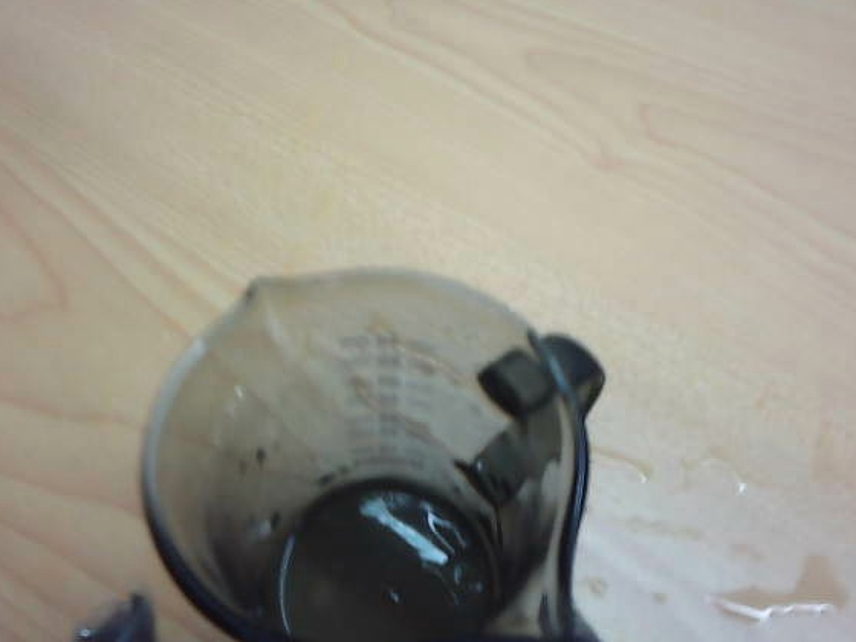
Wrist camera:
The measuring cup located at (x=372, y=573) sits 0.048 m from the gripper's fingertips.
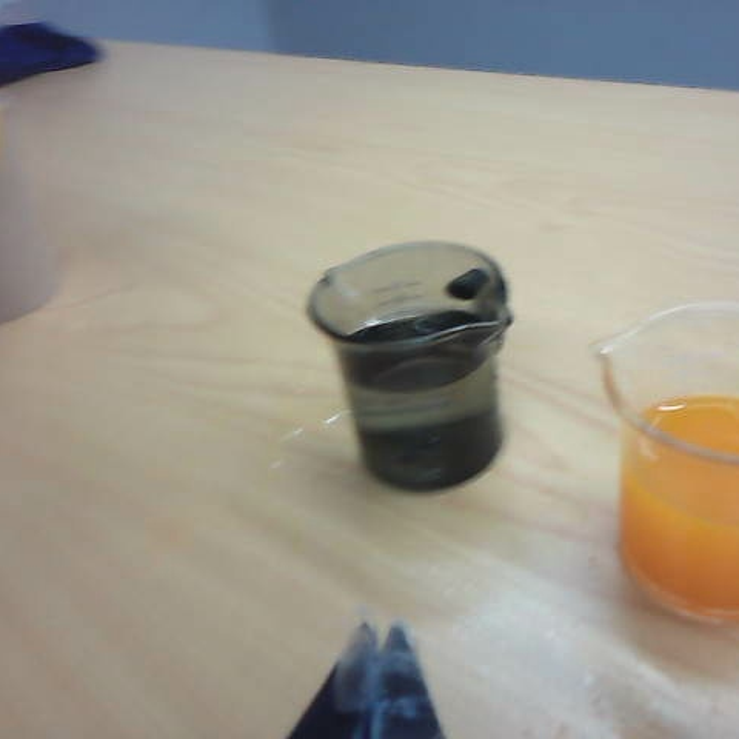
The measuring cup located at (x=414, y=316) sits 0.151 m from the gripper's fingertips.
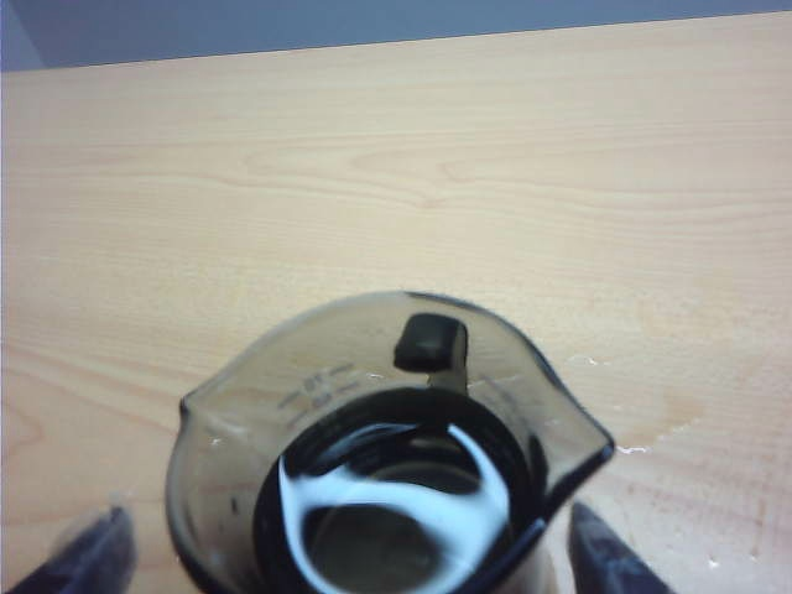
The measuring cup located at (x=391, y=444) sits 0.025 m from the gripper's fingertips.
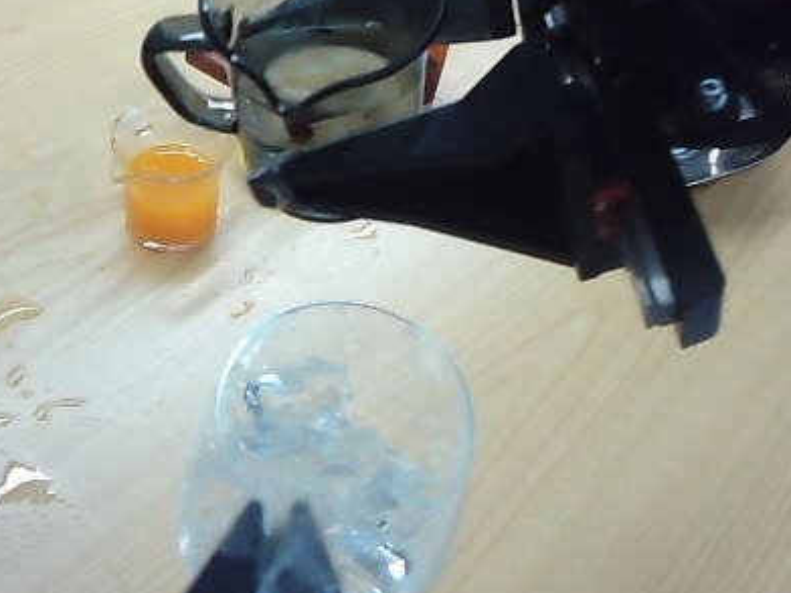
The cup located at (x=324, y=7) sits 0.169 m from the gripper's fingertips.
